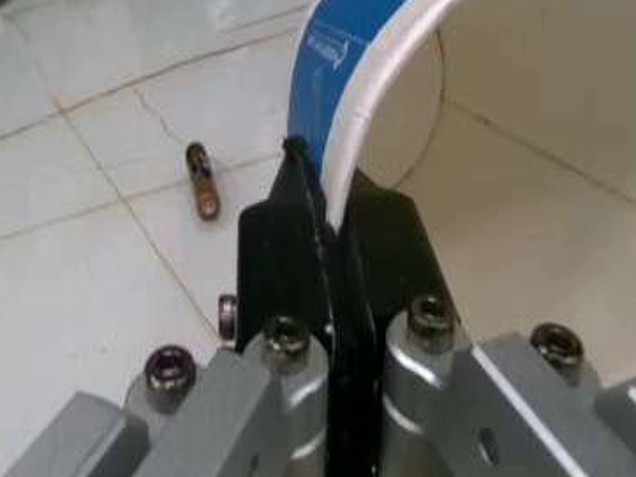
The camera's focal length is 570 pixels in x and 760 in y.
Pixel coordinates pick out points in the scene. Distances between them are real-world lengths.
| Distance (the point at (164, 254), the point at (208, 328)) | 4.6 centimetres |
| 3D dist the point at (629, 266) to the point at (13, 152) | 32.8 centimetres |
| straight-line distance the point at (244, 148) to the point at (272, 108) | 3.1 centimetres |
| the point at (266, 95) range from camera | 30.7 centimetres |
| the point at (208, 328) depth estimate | 19.8 centimetres |
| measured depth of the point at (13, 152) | 33.6 centimetres |
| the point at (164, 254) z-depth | 23.2 centimetres |
